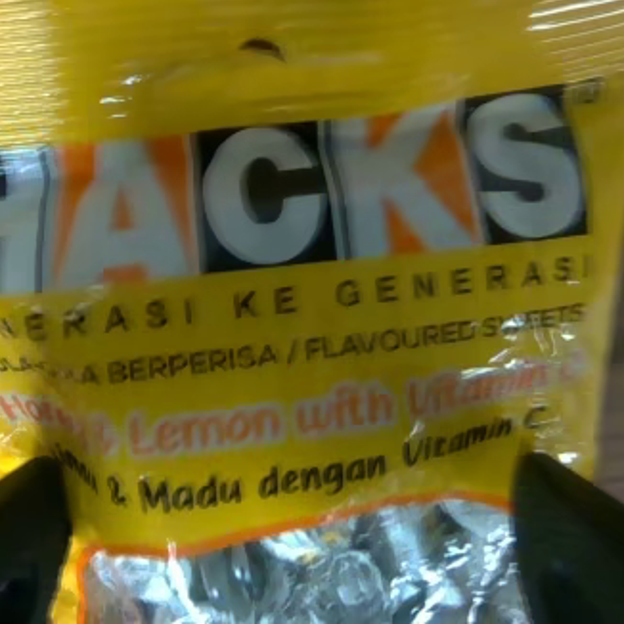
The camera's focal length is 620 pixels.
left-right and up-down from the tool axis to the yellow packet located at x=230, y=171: Left: 6 mm, up: 50 mm.
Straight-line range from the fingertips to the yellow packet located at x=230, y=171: 51 mm.
